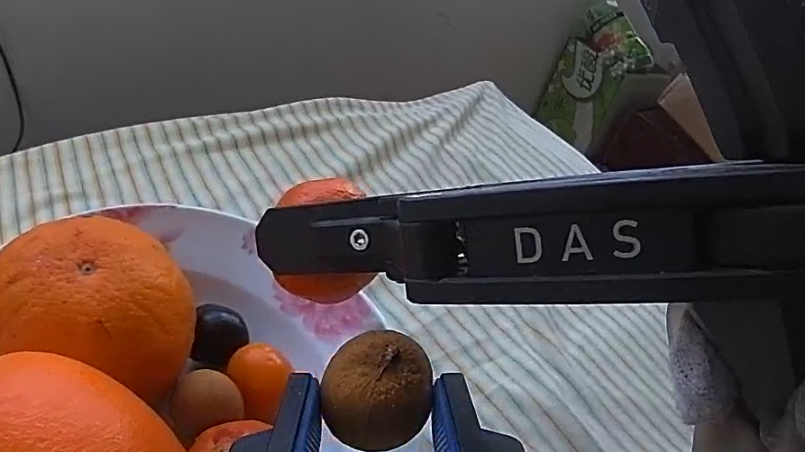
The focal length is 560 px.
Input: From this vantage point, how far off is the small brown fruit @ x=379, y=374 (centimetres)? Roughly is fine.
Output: 11
